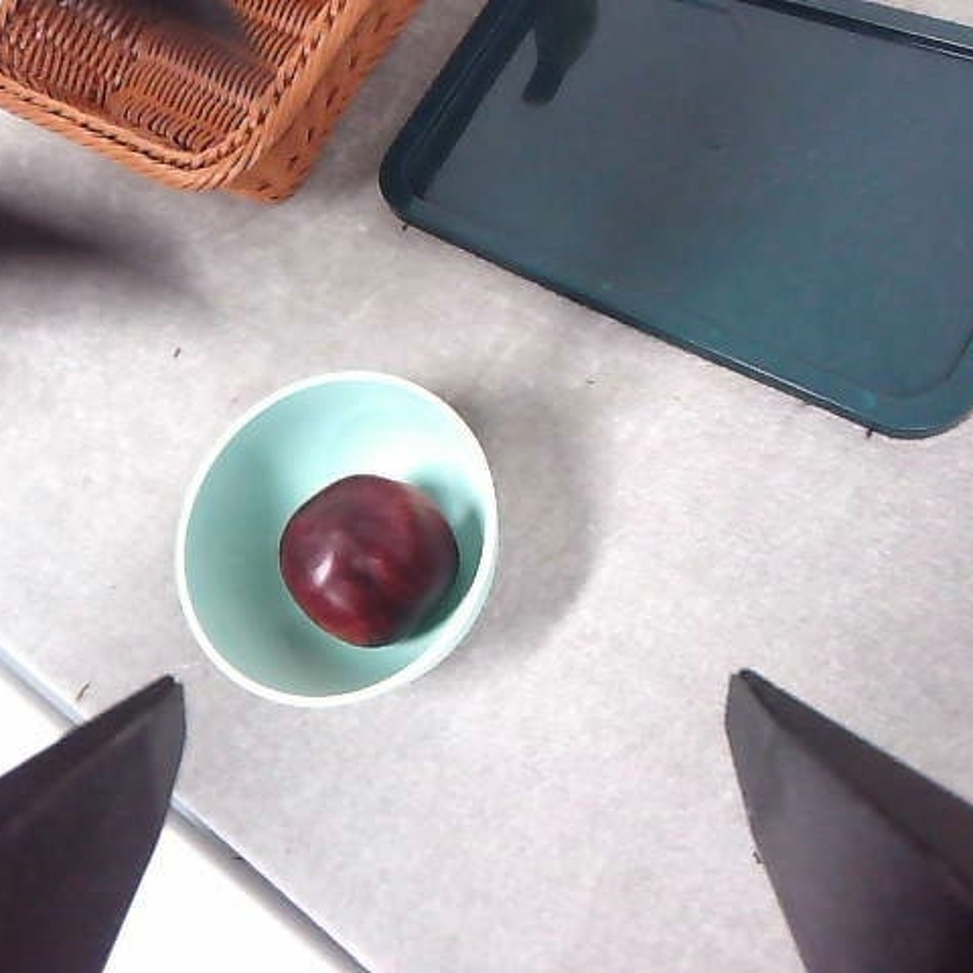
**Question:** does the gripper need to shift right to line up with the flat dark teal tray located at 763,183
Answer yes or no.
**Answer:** yes

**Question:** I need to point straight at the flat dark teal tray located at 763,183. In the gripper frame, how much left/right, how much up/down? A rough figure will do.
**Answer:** Shift 12 centimeters right and 5 centimeters up.

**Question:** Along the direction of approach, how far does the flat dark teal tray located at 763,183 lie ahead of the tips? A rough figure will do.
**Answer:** 28 centimeters ahead.

